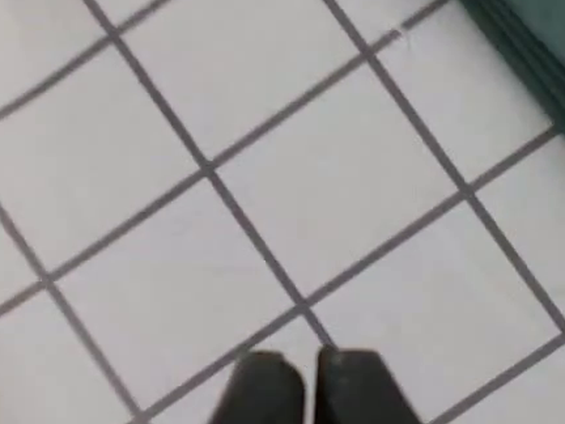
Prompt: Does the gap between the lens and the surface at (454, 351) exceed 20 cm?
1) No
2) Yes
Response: 2) Yes

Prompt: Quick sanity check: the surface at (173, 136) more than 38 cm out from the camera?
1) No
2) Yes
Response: 1) No

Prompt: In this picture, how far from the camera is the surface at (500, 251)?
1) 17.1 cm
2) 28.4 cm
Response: 2) 28.4 cm

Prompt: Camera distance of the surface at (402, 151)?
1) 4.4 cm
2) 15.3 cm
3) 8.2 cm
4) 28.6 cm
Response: 4) 28.6 cm

